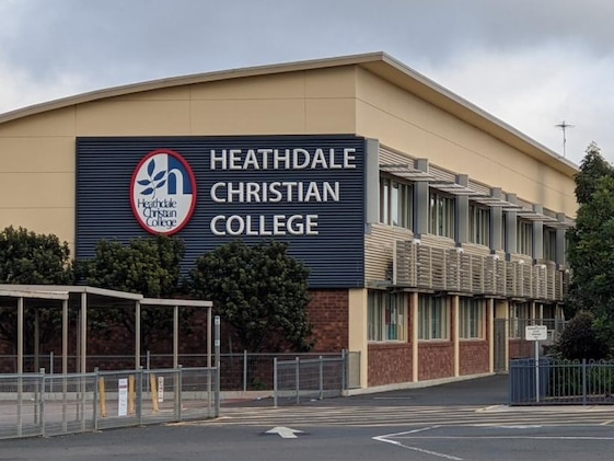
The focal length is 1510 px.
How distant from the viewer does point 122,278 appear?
143 feet

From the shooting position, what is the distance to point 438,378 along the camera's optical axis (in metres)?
54.1

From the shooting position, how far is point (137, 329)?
3292cm

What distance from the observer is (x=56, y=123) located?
46548mm

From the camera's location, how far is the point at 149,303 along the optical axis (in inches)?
1414

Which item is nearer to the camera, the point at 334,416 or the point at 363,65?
the point at 334,416

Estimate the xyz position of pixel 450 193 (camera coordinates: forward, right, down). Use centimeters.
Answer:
(5549, 526, -137)

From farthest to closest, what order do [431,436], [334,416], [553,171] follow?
1. [553,171]
2. [334,416]
3. [431,436]

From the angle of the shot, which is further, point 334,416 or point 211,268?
point 211,268

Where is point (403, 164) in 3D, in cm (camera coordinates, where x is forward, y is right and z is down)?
(4887, 312, -212)

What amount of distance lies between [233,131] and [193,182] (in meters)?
1.98

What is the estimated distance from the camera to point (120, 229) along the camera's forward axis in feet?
152

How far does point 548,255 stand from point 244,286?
33.7 metres

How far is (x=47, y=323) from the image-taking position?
4478 cm

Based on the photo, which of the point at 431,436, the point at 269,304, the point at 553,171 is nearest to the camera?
the point at 431,436

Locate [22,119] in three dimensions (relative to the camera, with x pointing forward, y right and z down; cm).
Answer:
(4667, -885, -344)

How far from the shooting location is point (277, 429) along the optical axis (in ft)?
93.3

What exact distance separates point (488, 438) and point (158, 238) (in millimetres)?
20721

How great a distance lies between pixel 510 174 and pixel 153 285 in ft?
89.1

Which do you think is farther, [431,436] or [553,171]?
[553,171]

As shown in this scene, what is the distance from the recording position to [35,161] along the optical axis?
153ft

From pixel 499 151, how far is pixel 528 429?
37.0m

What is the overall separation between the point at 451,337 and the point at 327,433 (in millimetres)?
28931
